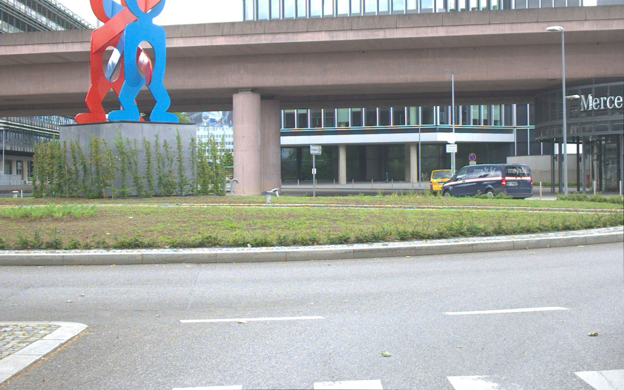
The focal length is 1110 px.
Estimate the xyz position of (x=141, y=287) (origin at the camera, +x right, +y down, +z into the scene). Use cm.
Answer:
(-231, 131, 1525)

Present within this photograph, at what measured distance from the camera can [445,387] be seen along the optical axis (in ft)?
26.2

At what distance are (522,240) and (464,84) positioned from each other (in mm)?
56621

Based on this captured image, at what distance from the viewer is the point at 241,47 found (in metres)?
76.9

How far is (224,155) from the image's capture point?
36.2 metres

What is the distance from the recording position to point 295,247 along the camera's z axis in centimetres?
2034

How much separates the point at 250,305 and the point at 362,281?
3.06 meters

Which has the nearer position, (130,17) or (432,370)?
(432,370)

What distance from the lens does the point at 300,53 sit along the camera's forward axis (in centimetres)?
7862

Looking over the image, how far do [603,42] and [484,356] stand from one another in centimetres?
6678

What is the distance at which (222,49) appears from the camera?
255ft

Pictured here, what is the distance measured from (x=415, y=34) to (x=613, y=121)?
14.1 m

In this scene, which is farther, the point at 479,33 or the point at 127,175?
the point at 479,33

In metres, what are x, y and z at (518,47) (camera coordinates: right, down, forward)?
(13.96, -9.56, 74.66)

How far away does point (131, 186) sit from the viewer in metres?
33.9

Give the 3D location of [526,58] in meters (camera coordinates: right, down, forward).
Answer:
(14.51, -8.84, 74.56)

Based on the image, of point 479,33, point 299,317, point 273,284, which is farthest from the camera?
point 479,33

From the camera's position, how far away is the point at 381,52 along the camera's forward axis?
3040 inches

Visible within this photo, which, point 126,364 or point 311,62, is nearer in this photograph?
point 126,364

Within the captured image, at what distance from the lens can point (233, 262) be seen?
18.6 metres

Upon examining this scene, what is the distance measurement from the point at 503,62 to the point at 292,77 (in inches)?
583

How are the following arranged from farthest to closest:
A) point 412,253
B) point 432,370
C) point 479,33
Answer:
point 479,33 → point 412,253 → point 432,370

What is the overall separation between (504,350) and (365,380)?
6.33 ft
